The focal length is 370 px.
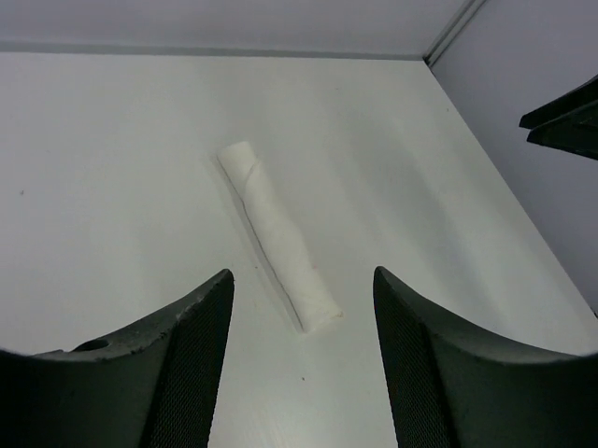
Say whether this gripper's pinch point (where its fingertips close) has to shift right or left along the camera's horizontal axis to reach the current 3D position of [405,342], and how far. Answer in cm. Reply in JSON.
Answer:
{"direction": "right", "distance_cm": 2.9}

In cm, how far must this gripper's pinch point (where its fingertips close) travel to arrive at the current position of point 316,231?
34.9

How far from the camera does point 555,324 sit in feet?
1.954

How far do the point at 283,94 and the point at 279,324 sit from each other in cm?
37.1

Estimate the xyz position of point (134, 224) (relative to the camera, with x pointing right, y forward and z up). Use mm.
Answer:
(-192, 410, 1)

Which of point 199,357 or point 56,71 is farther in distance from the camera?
point 56,71

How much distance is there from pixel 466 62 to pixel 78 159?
0.783 metres

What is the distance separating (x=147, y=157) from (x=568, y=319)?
27.84 inches

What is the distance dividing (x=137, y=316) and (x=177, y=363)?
322mm

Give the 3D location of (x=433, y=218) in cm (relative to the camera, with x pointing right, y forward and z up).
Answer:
(21.0, 59.6, 1.1)

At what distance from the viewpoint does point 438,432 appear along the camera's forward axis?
0.077m

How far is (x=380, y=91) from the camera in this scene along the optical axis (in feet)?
2.306

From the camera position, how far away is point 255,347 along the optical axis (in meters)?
0.400

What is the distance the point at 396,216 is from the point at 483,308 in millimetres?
191

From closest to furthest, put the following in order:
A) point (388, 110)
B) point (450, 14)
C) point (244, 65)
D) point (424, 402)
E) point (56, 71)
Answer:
point (424, 402), point (56, 71), point (244, 65), point (388, 110), point (450, 14)

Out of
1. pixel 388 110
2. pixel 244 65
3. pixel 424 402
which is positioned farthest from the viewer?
pixel 388 110

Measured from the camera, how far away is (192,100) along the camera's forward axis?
1.707ft

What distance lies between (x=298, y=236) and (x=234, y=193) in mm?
105

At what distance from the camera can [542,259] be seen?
659 millimetres

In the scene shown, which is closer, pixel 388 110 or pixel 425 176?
pixel 425 176

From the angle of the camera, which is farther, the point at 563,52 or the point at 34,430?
the point at 563,52

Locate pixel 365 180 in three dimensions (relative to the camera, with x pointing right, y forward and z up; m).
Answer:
(0.097, 0.578, 0.071)

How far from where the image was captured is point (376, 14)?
68.3 cm

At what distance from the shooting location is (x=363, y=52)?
2.502 feet

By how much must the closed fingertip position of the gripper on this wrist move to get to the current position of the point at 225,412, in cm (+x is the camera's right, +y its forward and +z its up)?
(-7.5, 20.4, -16.3)

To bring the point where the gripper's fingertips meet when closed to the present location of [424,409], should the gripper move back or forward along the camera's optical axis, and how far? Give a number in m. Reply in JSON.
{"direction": "back", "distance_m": 0.065}

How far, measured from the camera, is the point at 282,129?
0.560 m
